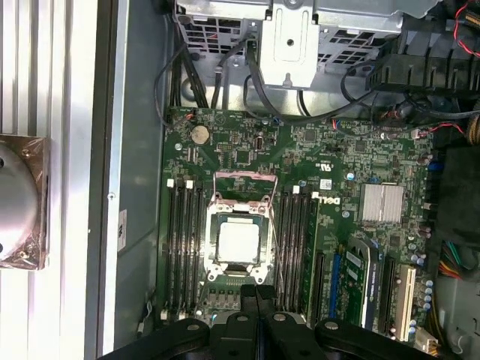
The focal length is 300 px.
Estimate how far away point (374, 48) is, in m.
0.287
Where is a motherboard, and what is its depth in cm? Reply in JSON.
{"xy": [310, 210], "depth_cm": 33.4}
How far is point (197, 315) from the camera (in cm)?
34.1
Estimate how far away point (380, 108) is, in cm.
33.1
